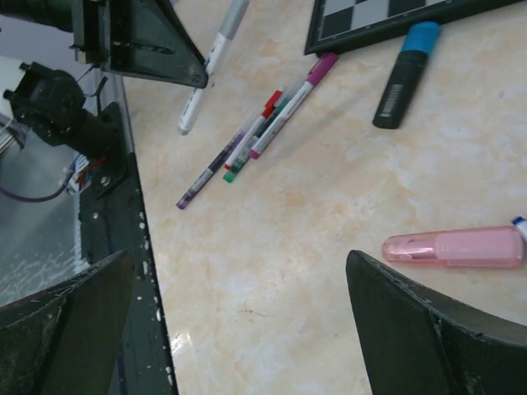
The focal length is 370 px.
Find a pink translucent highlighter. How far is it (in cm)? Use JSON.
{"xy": [488, 247], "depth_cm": 23.4}
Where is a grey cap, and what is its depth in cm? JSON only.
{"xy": [235, 19], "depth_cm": 27.6}
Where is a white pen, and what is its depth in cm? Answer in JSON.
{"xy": [192, 111], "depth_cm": 31.5}
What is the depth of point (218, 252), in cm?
37.8
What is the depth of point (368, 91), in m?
0.357
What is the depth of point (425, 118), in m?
0.311
